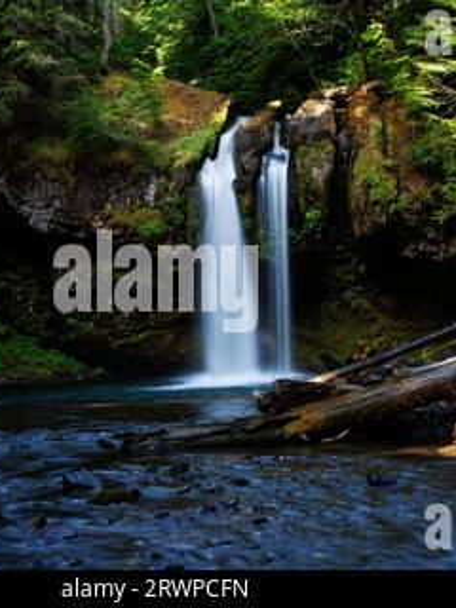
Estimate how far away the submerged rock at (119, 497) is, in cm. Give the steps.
Opposite edges: (91, 499), (141, 495)
Actual size ≈ 38.0 cm
Size in the image = √((141 − 91)² + (499 − 495)²) = 50 px
Focal length ≈ 690 px
Depth = focal length × actual size / size in the image = 690 × 38.0 / 50 = 524.4 cm
